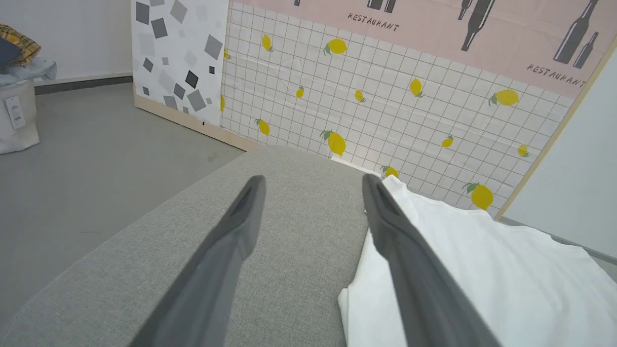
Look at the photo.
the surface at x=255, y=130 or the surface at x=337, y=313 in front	The surface at x=337, y=313
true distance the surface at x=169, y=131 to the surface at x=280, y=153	1.005 meters
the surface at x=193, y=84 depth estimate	1.174 meters
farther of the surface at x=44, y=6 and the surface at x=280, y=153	The surface at x=44, y=6
